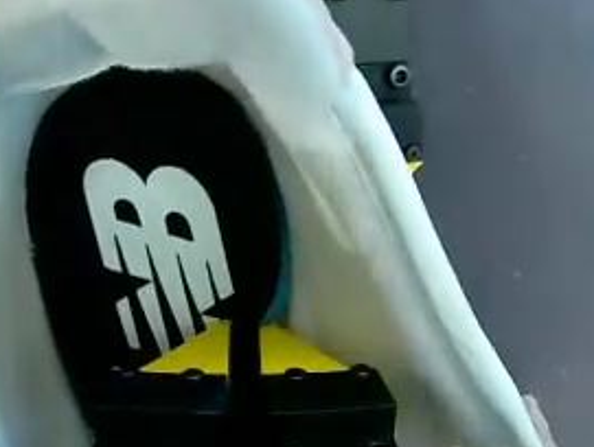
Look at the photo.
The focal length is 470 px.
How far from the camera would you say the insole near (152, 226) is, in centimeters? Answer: 10.1 centimeters.
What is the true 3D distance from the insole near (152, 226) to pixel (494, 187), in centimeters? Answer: 12.8 centimeters.
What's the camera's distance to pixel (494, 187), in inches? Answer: 6.6 inches.
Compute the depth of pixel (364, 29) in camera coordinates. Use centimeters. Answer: 9.3 centimeters.
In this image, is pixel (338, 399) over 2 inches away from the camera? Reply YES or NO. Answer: YES.
